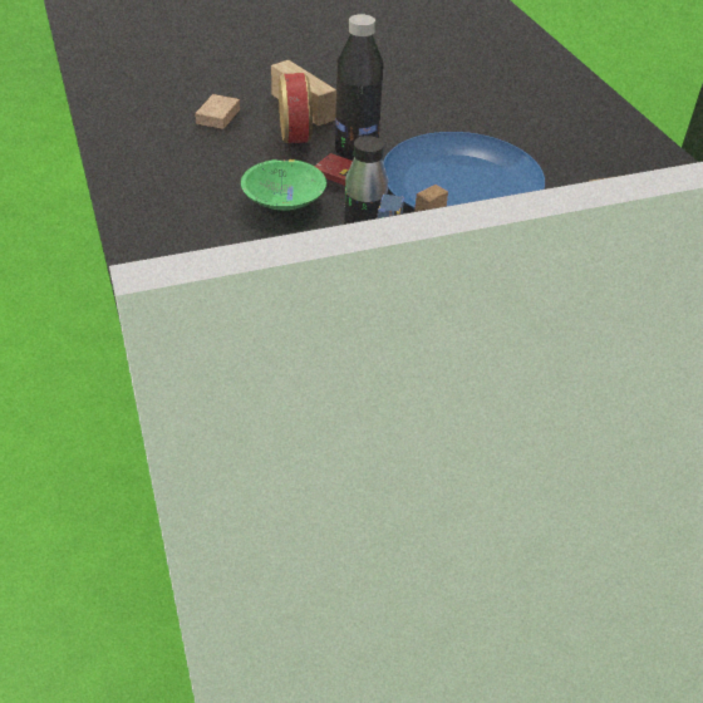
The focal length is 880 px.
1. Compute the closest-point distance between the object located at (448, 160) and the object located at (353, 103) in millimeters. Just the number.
27
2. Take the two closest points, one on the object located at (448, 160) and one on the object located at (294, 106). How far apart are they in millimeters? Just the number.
100
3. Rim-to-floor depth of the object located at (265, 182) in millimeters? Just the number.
24
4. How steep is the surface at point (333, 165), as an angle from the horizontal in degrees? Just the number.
0
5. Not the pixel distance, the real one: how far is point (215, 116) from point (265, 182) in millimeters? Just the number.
165
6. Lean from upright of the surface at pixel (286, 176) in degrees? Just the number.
52
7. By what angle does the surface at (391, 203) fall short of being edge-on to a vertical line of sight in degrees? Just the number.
89
